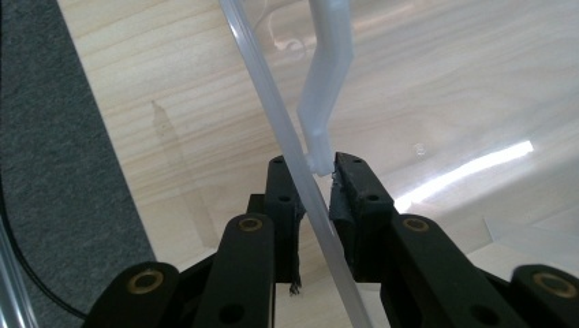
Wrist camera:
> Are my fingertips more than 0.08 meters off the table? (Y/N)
N
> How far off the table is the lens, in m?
0.170
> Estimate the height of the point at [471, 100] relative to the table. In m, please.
0.000
